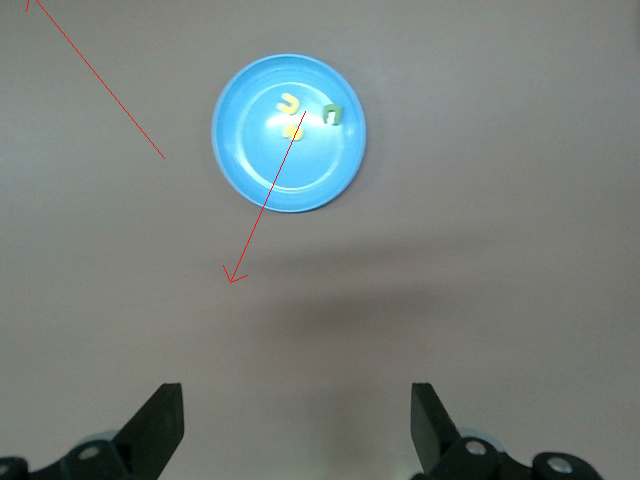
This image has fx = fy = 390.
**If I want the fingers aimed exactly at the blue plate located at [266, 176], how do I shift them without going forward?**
Left by 6.7 centimetres / up by 12.2 centimetres

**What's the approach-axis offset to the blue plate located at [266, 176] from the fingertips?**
37.5 centimetres

